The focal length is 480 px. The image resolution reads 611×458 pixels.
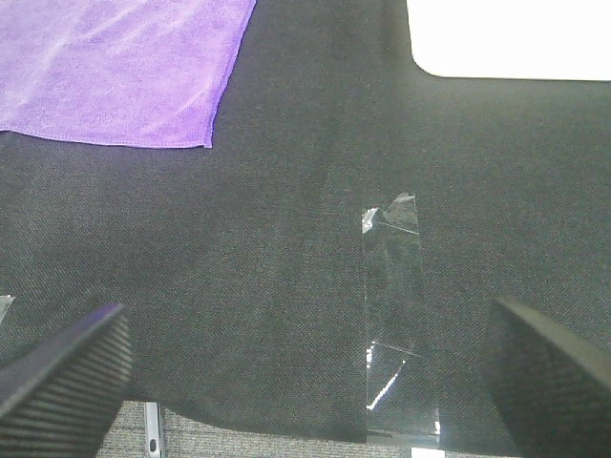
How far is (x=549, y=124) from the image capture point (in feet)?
1.395

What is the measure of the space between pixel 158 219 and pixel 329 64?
0.226m

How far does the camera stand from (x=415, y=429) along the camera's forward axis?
0.963ft

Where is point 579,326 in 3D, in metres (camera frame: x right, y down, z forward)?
(0.186, 0.078, 0.328)

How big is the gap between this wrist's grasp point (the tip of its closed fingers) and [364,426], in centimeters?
20.3

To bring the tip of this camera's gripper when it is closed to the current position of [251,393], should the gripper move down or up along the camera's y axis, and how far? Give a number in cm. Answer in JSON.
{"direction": "down", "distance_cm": 8.3}

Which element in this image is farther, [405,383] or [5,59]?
[5,59]

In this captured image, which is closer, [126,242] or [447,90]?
[126,242]

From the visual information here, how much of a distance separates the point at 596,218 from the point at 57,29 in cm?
52.5

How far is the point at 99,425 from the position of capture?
104 mm

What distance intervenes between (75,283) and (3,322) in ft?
0.165

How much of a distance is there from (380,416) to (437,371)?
48mm

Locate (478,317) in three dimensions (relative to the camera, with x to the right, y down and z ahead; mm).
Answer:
(119, 72, 330)

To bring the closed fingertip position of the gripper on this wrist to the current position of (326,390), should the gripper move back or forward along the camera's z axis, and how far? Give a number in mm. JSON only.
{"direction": "forward", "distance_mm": 184}

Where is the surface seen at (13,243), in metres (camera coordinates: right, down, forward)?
(-0.217, 0.023, 0.359)

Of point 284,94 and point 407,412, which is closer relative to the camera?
point 407,412

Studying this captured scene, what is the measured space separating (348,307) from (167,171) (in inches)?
7.40

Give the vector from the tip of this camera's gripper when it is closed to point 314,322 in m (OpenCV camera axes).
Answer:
(0.006, 0.044, 0.207)

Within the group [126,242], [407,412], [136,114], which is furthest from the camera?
[136,114]

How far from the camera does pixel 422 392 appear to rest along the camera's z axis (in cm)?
30.5

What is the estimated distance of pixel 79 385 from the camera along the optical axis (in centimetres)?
9.5

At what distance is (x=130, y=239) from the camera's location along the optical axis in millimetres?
362

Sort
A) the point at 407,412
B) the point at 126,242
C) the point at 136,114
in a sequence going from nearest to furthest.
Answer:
the point at 407,412 → the point at 126,242 → the point at 136,114

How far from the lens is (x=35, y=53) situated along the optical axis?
1.548ft

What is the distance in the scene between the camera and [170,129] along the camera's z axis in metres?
0.426

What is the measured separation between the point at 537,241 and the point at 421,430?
0.548 feet

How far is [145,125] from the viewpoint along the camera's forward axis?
428 millimetres
